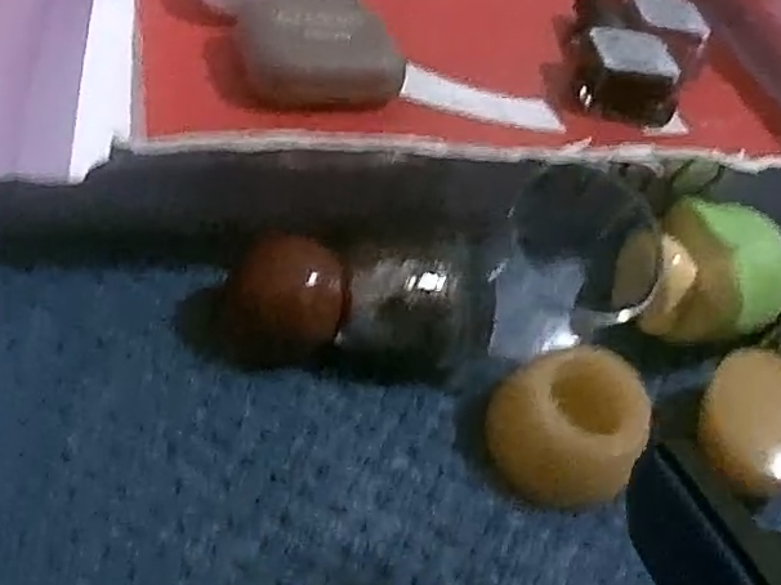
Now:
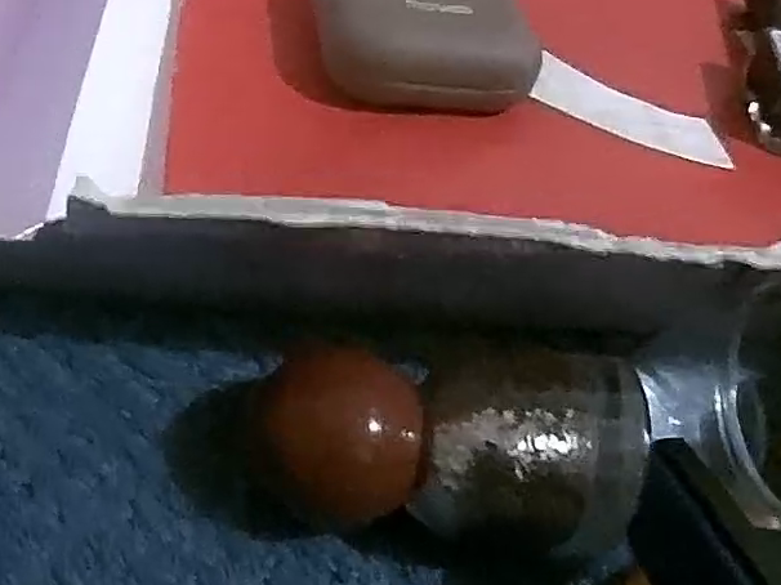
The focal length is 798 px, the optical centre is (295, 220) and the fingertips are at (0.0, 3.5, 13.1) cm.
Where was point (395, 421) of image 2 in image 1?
[326, 279]
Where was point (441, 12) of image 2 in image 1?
[331, 39]
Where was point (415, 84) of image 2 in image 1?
[316, 90]
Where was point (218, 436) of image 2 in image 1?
[208, 311]
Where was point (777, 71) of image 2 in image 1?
[595, 58]
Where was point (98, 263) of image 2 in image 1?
[119, 205]
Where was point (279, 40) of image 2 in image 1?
[214, 73]
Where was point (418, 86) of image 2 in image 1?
[319, 92]
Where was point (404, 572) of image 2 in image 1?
[346, 387]
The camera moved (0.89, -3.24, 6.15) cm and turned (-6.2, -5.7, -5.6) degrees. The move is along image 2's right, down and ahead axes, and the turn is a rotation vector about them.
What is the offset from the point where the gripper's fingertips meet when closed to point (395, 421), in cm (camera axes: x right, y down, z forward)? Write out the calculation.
Match in image 1: (326, 279)
Lens distortion: small
With the camera's turn undone = (326, 279) rotated by (6.2, 5.7, 5.6) degrees = (404, 199)
Disparity in y = 199 - 421 = -222 px
Pixels from centre = 199 - 220 = -21 px
Depth = (focal length * move down - pixels from centre * move ahead) / disparity = (798 * (-3.24) - (-21) * 6.15) / (-222) = (-2585.52 - (-129.15)) / (-222) = -2456.37 / (-222) = 11.1 cm
Right of the camera = (x - centre x) * depth / focal length = (395 - 295) * 11.1 / 798 = 1.4 cm
Down from the camera = (y - centre y) * depth / focal length = (421 - 220) * 11.1 / 798 = 2.8 cm
Offset = (right, down, depth) - fingertips = (1.4, 2.8, 11.1) - (0.0, 3.5, 13.1) = (1.4, -0.7, -2.0) cm
Is that point where the fingertips would close? maybe
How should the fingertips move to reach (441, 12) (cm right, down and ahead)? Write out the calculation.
Match in image 1: (331, 39)
Lens distortion: small
With the camera's turn undone = (331, 39) rotated by (6.2, 5.7, 5.6) degrees = (436, -48)
Disparity in y = -48 - 12 = -60 px
Pixels from centre = -48 - 220 = -268 px
Depth = (focal length * move down - pixels from centre * move ahead) / disparity = (798 * (-3.24) - (-268) * 6.15) / (-60) = (-2585.52 - (-1648.2)) / (-60) = -937.32 / (-60) = 15.6 cm
Right of the camera ≈ 3.0 cm
Down from the camera ≈ -4.2 cm
Offset = (right, down, depth) - fingertips = (3.0, -4.2, 15.6) - (0.0, 3.5, 13.1) = (3.0, -7.7, 2.5) cm
Is that point where the fingertips would close? no
